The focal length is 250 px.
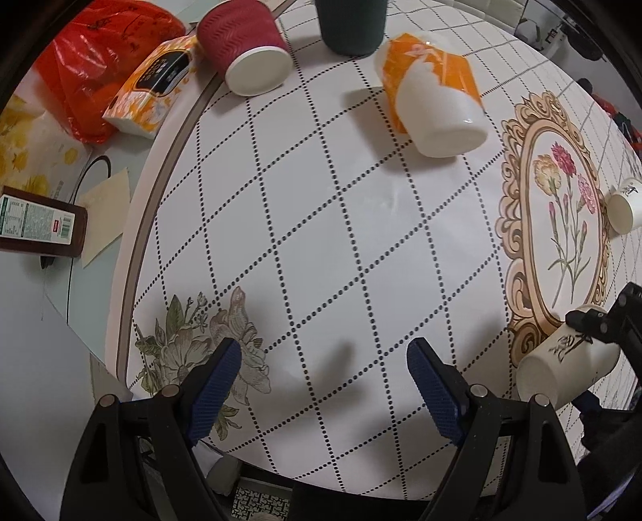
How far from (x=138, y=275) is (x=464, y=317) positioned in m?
0.412

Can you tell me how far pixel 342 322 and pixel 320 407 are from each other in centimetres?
10.1

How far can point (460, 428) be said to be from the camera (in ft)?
0.187

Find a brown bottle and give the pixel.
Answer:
(40, 224)

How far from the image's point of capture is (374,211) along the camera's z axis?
0.795 feet

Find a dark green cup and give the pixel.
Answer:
(349, 24)

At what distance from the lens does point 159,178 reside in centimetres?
27.1

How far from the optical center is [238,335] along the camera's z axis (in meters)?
0.251

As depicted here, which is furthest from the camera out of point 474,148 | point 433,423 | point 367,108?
point 367,108

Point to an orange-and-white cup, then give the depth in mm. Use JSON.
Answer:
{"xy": [433, 95], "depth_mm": 158}

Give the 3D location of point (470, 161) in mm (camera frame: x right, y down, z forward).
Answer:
(176, -131, 233)

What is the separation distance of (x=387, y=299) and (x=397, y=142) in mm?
177

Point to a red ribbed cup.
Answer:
[244,48]

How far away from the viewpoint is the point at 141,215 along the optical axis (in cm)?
27.1

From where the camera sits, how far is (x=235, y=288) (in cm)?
25.4

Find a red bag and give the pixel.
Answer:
(92, 64)

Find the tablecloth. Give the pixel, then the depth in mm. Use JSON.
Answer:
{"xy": [321, 224], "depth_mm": 247}

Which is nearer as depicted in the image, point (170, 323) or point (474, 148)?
point (474, 148)

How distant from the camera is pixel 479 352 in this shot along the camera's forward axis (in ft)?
0.734

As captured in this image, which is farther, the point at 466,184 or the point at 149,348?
the point at 149,348

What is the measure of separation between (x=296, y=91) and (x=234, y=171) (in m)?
0.137

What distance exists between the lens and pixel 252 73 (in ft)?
0.707

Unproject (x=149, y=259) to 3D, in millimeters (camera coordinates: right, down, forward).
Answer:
(-232, -16, 268)
